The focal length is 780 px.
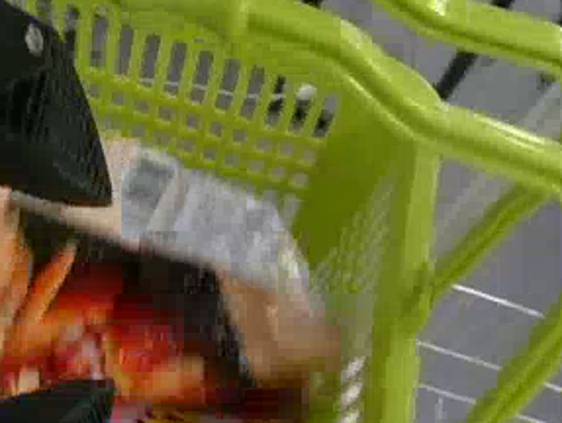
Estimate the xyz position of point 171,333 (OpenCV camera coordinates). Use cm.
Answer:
(-4.2, 4.8, 30.7)

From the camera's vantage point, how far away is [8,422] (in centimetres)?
14.8

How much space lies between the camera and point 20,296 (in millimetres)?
290

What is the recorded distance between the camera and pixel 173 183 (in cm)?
31.2

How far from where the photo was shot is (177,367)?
11.98 inches

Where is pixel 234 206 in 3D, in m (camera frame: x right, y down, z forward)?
(-0.018, -0.001, 0.317)

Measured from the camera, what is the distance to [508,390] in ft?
0.62

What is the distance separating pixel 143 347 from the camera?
0.30 m

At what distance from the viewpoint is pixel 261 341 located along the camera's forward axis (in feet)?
1.01

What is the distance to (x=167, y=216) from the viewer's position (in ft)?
1.00

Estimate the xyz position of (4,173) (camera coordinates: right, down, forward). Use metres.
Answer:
(-0.052, -0.007, 0.156)

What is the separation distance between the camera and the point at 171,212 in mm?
306
